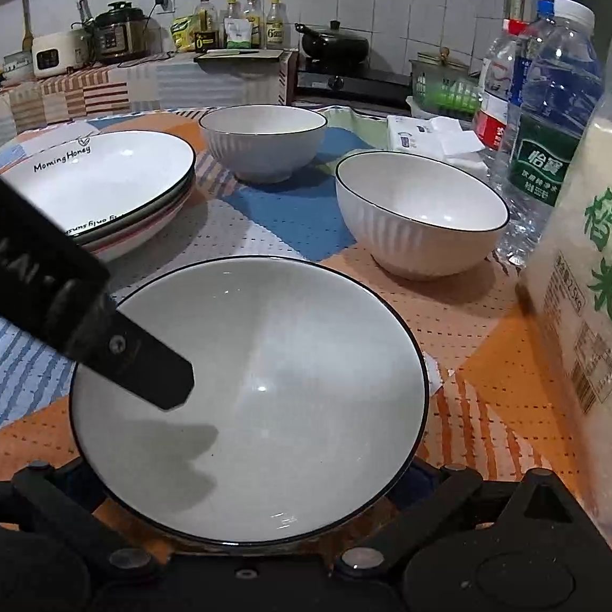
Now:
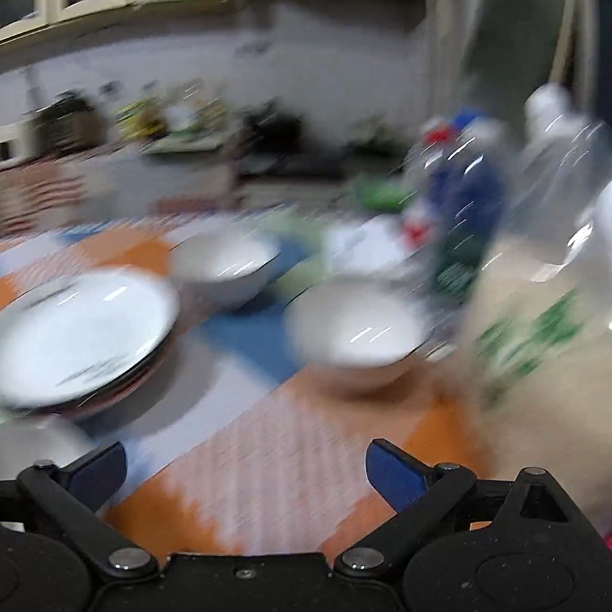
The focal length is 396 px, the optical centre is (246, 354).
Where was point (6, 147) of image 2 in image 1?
[51, 55]
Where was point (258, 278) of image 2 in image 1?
[303, 145]
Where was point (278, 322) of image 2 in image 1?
[325, 197]
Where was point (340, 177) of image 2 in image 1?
[401, 105]
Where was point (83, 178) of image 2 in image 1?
[129, 84]
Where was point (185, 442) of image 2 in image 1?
hidden
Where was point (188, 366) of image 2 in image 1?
[212, 230]
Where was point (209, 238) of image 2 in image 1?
[253, 108]
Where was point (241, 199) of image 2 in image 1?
hidden
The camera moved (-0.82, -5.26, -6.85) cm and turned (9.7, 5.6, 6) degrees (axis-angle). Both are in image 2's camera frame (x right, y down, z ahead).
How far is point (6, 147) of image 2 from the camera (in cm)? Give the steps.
Same point in image 1: (51, 55)
Lens distortion: too large to triangulate
Depth by eye ≈ 129.7 cm
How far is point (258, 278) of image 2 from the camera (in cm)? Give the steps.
Same point in image 1: (303, 145)
Lens distortion: too large to triangulate
Depth by eye ≈ 40.4 cm
